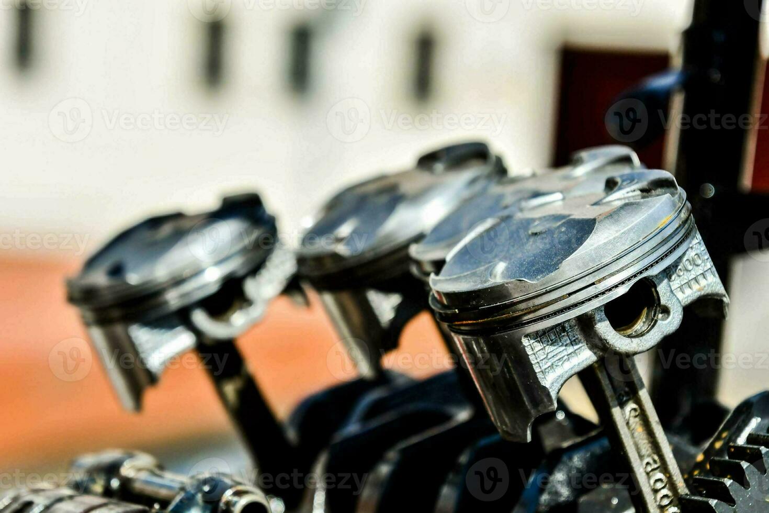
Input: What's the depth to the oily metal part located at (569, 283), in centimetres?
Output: 37.5 cm
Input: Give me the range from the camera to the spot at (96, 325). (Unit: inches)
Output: 19.1 in
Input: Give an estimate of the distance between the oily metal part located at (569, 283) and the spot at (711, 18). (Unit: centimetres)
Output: 15.8 cm
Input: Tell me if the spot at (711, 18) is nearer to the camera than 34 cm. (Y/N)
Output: N
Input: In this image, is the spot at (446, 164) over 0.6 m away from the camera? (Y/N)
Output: N
